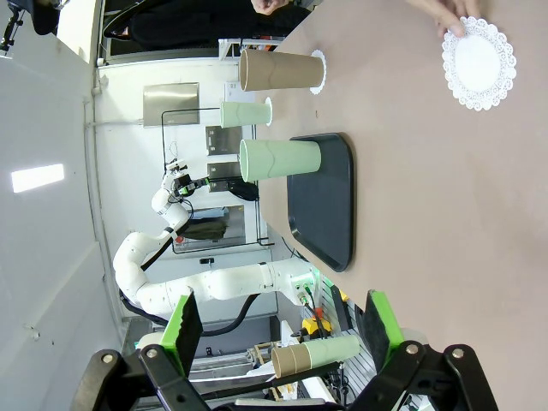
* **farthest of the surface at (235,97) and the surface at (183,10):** The surface at (235,97).
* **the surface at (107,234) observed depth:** 4.0 metres.
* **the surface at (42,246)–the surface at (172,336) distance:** 3.1 metres.
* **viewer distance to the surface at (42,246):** 2.3 metres.
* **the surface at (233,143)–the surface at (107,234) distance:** 2.2 metres.
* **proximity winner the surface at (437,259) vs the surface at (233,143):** The surface at (437,259).
